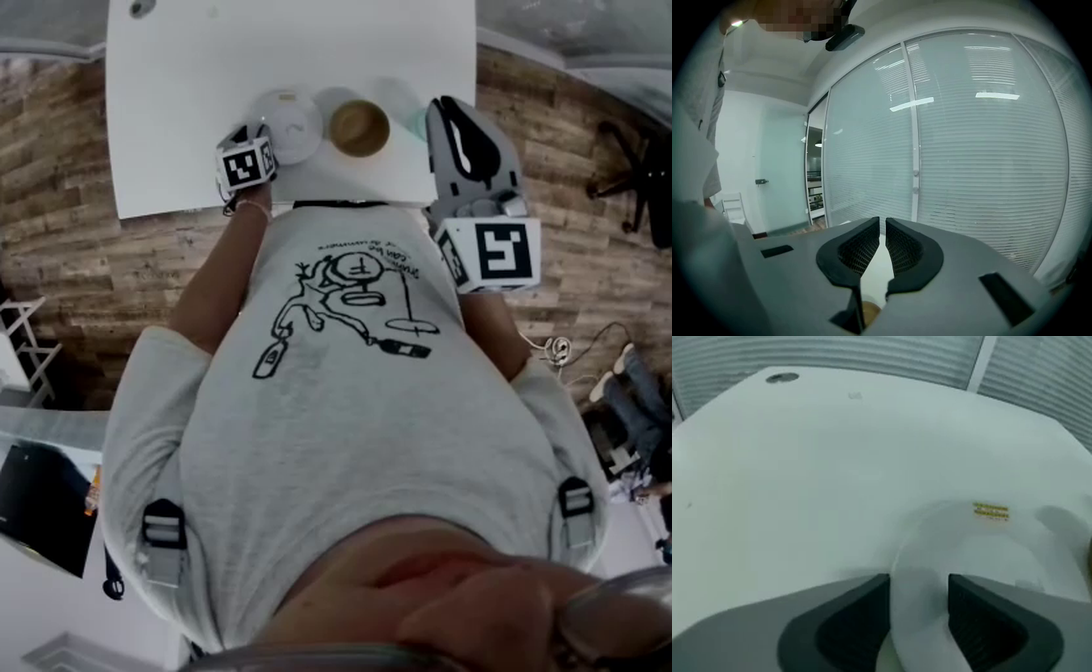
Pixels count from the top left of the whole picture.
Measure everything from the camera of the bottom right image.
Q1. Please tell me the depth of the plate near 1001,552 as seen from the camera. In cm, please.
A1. 12.0 cm

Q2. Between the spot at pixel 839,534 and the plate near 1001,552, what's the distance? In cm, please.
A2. 11.8 cm

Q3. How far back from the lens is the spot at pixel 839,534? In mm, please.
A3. 135 mm

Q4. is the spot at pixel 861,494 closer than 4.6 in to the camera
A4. no

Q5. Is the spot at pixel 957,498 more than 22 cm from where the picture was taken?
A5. no

